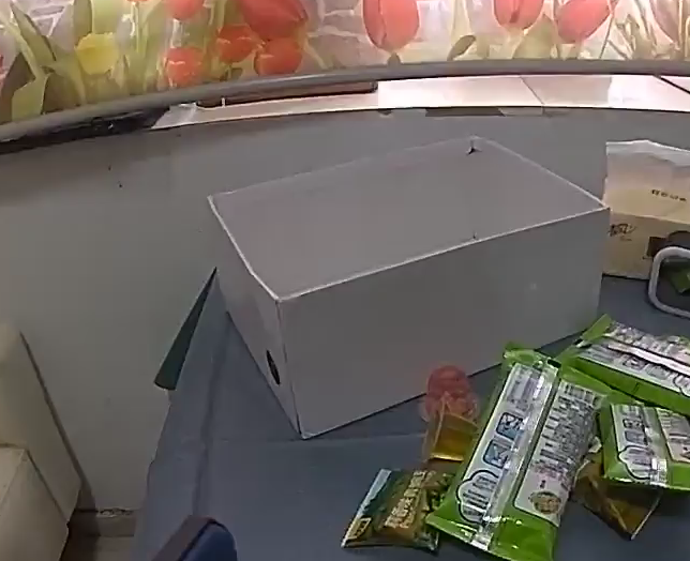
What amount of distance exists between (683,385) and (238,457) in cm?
33.3

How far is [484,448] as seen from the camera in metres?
0.387

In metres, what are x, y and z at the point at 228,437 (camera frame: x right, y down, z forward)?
(-0.092, 0.116, 0.490)

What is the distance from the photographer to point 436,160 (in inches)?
25.94

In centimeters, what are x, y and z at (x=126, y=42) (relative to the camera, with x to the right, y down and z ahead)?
(-25.7, -26.4, 68.2)

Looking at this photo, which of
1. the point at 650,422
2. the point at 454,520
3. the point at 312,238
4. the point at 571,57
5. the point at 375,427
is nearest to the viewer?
the point at 454,520

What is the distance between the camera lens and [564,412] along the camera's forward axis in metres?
0.400

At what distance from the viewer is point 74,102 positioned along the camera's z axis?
27.91 inches

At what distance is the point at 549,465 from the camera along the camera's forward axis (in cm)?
37.6

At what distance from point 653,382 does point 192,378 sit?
377 millimetres

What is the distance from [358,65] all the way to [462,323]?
14.06 inches

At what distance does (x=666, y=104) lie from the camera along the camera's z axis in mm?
748

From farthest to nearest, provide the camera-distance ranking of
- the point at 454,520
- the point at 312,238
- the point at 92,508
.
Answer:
the point at 92,508 → the point at 312,238 → the point at 454,520

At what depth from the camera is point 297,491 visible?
1.428 ft

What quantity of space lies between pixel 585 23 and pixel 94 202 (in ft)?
2.112

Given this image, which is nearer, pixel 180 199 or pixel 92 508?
pixel 180 199

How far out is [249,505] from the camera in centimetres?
42.8

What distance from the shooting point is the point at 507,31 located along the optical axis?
2.273 ft

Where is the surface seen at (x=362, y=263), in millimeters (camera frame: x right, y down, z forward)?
(18, -17, 673)

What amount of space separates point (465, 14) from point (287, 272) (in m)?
0.341

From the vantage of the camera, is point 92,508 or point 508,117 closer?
point 508,117

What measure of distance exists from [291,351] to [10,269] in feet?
2.076

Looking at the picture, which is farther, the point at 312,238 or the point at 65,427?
the point at 65,427
